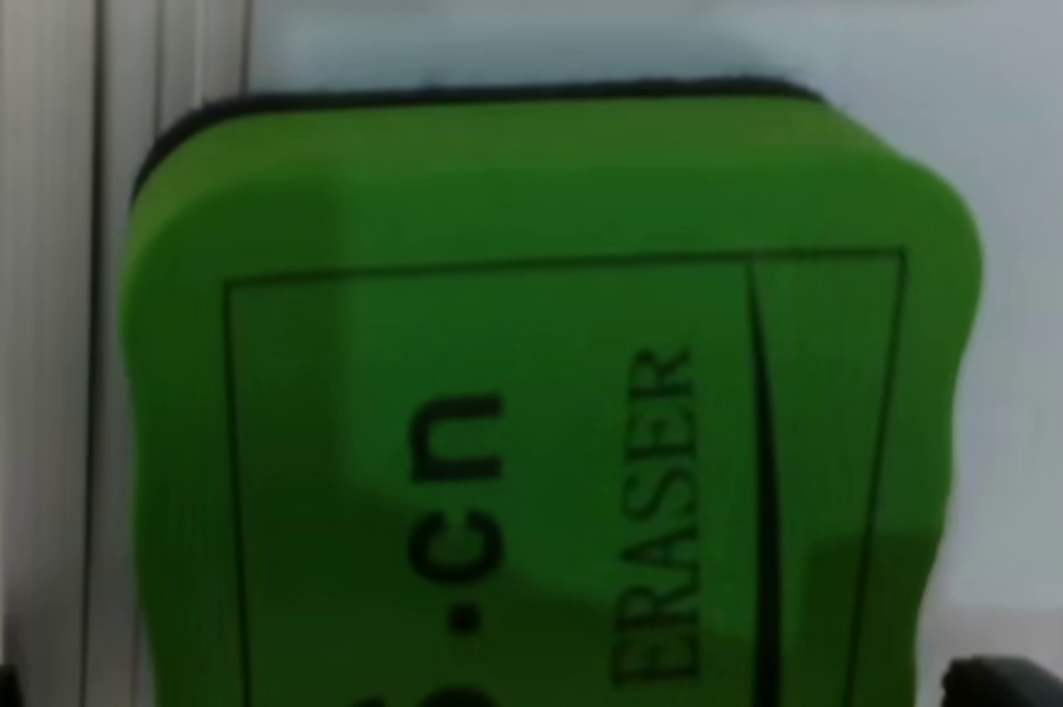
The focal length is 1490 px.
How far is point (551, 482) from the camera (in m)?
0.103
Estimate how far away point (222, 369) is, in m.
0.097
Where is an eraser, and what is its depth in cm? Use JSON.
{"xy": [541, 536], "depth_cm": 10.4}
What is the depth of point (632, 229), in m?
0.097
